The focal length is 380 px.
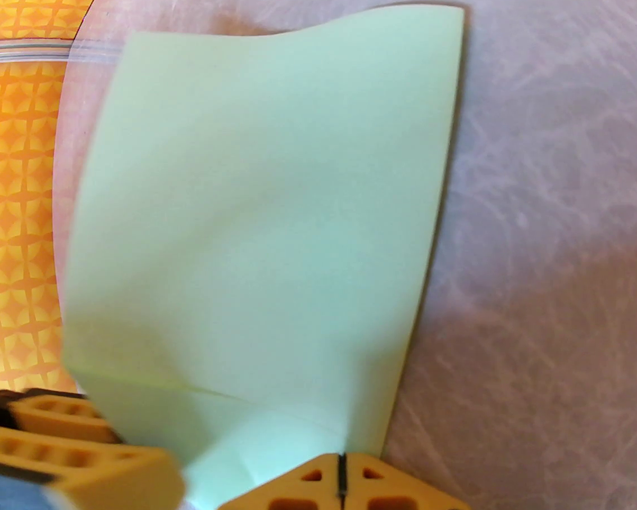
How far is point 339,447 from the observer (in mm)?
85

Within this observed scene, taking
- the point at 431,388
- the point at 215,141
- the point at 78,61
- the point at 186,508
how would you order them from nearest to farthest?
the point at 431,388 → the point at 215,141 → the point at 186,508 → the point at 78,61

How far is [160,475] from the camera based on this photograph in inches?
3.40

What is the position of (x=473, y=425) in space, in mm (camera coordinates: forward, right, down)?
(64, 30, 33)

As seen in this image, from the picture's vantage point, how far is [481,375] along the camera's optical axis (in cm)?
6.3

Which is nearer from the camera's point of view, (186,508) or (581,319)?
(581,319)

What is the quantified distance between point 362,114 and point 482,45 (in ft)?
0.095

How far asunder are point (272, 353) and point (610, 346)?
0.245 feet

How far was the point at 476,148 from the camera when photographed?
61 millimetres

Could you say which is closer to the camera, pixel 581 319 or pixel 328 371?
pixel 581 319

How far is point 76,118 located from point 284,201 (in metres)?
0.380

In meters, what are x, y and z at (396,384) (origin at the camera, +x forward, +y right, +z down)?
(0.076, 0.017, 0.027)

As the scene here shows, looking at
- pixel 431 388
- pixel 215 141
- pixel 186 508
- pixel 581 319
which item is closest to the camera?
pixel 581 319

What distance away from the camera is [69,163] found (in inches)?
13.49

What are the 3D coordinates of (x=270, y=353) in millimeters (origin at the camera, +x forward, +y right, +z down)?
(91, -12, 24)

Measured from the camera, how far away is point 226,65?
0.311 feet

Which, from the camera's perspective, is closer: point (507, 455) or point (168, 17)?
point (507, 455)

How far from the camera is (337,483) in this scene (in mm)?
70

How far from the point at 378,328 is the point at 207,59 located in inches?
3.56

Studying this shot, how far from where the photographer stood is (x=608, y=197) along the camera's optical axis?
1.78 inches

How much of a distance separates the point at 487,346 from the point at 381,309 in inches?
0.91

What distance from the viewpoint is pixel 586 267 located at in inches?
1.92

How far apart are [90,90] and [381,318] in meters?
0.348
